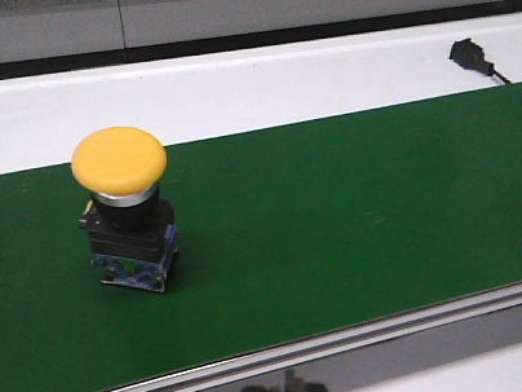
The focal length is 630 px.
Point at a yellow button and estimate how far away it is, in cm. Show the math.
Location: (119, 161)
Edges: (73, 161), (166, 161)
Size in the image = 166 − 73 = 93 px
Physical size ≈ 3.7 cm
Distance = focal length × physical size / size in the image = 630 × 3.7 / 93 = 25.1 cm
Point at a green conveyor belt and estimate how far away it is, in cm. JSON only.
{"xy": [323, 225], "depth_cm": 34.6}
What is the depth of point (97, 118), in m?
0.490
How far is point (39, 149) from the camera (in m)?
0.466
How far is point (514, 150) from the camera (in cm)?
39.0
